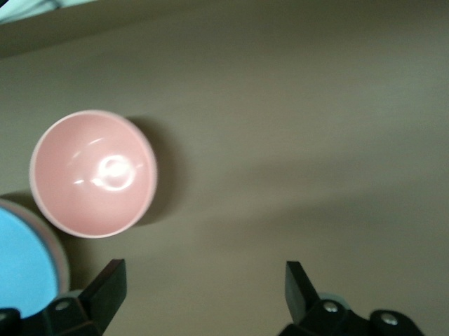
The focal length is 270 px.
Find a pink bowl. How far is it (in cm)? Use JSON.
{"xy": [94, 171], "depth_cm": 33.1}
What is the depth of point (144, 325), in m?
0.35
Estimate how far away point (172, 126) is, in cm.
33.7
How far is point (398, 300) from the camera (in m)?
0.33
